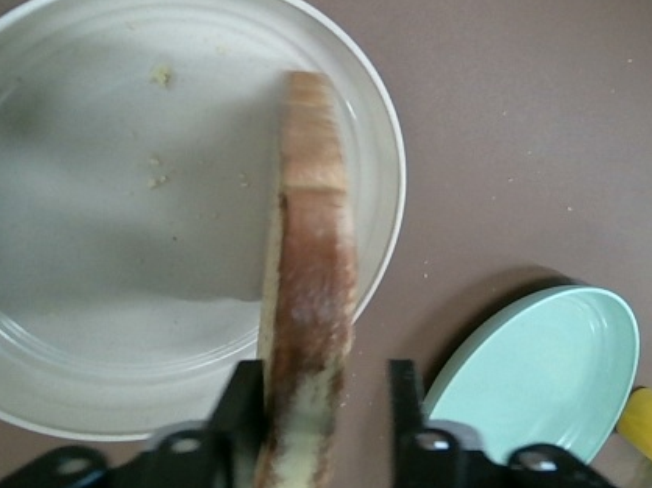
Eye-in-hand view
how do i move the hand so it points straight at the slice located at column 308, row 298, left/right and up/down
Give it in cm.
Answer:
Left: 0.3 centimeters and up: 3.4 centimeters.
Please tell me the depth of the slice located at column 308, row 298 as seen from the camera. Give it in cm.
Answer:
Around 13.9 centimeters.
